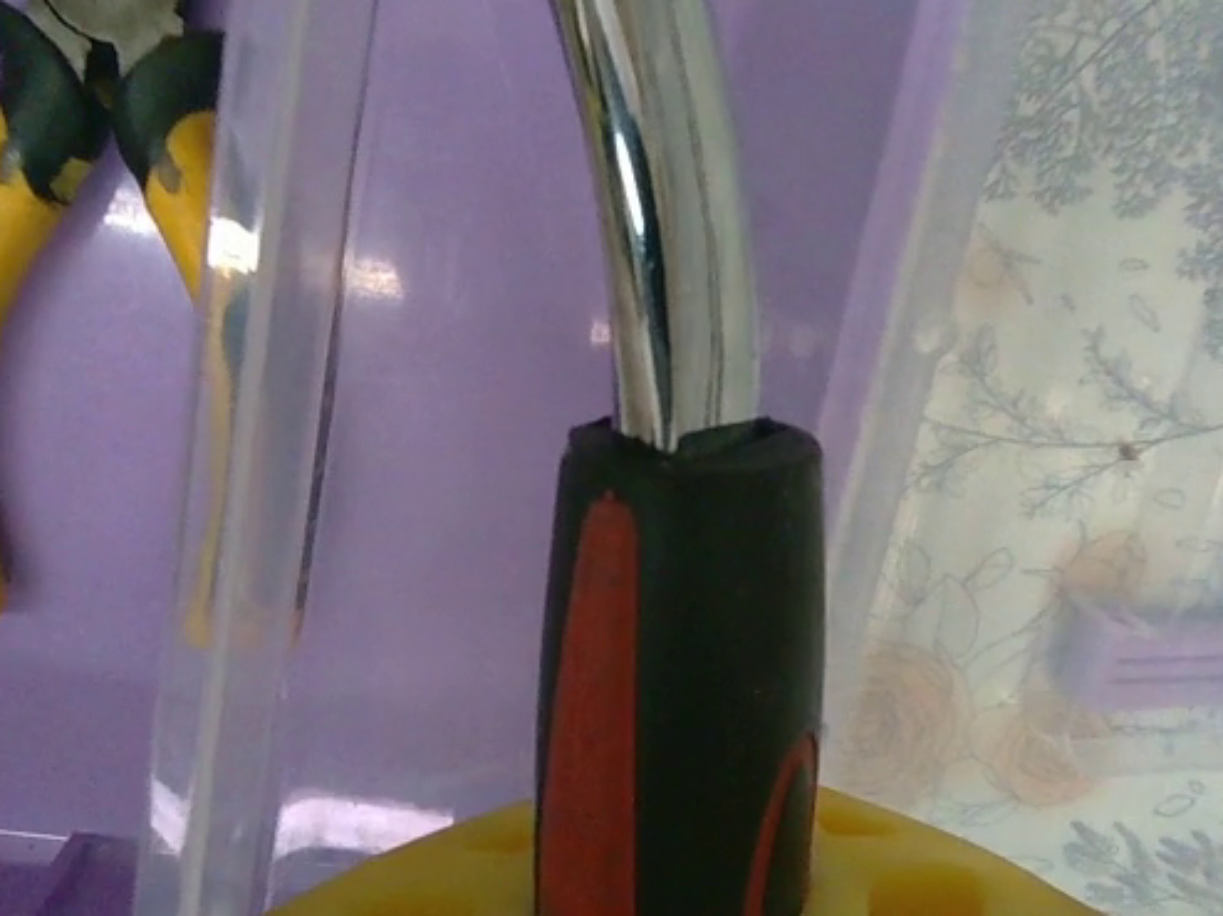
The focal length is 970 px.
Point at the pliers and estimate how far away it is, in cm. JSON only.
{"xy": [100, 60], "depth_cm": 13.8}
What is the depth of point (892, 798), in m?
0.200
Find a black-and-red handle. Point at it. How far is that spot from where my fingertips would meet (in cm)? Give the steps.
Where the fingertips would meet: at (660, 838), depth ≈ 9.3 cm
Black-and-red handle: at (682, 644), depth ≈ 6.3 cm
Forward = object depth − fingertip depth = 6.3 − 9.3 = -3.0 cm
Right of the fingertips ≈ 0.1 cm
Down from the fingertips ≈ -2.4 cm
Straight-line distance = √(forward² + right² + down²) = √((-3.0)² + 0.1² + (-2.4)²) = 3.8 cm
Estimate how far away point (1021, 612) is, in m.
0.194
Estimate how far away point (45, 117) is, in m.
0.137
